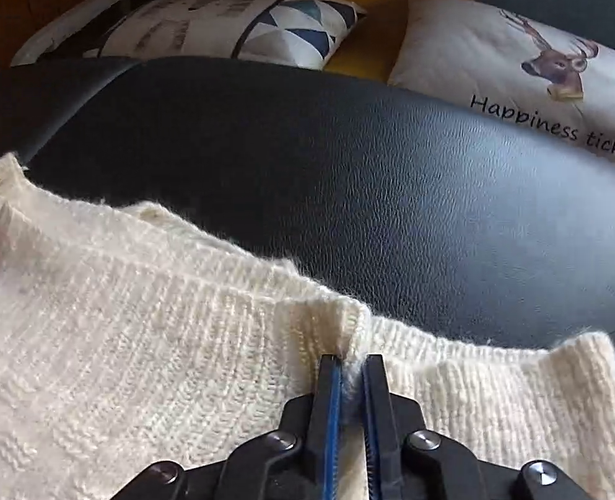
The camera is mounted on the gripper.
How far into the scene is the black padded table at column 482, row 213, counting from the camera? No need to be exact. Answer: About 7 inches
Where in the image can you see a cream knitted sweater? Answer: column 80, row 355
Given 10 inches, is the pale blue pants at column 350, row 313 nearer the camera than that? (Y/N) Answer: I don't see the pale blue pants anywhere in the frame.
